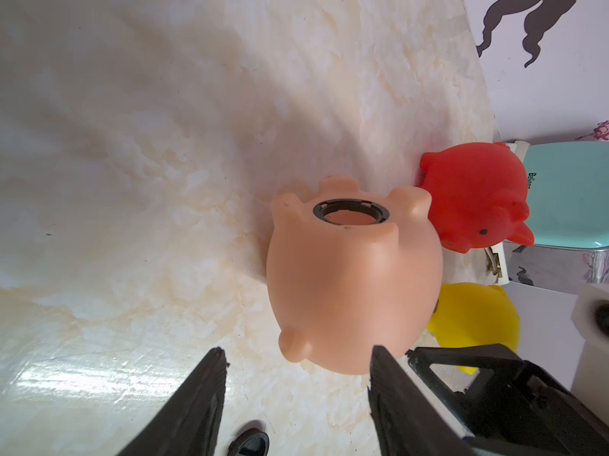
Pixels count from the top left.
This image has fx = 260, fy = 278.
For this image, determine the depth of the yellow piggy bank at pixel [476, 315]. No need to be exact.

Around 35 centimetres.

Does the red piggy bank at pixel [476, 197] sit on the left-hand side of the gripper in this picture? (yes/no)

no

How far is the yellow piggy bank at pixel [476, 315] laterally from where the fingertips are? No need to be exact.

24 centimetres to the right, approximately.

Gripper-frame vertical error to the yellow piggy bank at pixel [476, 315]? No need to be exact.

It's 18 centimetres down in the gripper's frame.

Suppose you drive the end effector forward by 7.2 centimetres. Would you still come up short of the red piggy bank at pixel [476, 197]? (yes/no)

yes

